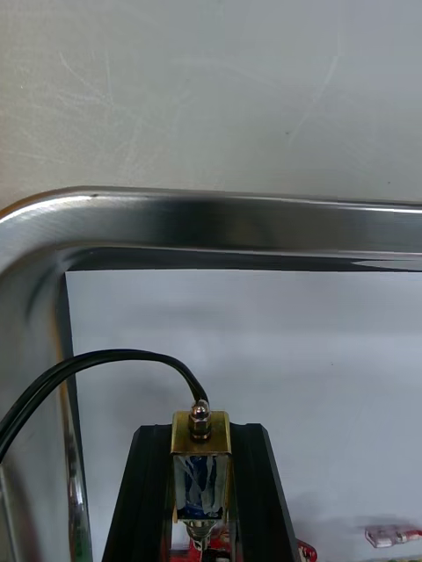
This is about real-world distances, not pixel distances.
The segment joining the point at (183,61) and the point at (390,302) has a length of 10.2 cm.
Between the point at (34,256) and the point at (157,254), the one more in the foreground is the point at (34,256).
In this photo, of the point at (390,302) and the point at (183,61), the one closer to the camera is the point at (183,61).
Seen from the camera, the point at (324,116) lies at a depth of 10.1 cm.
From the viewpoint of this photo, the point at (124,118) is 9.6 cm away.
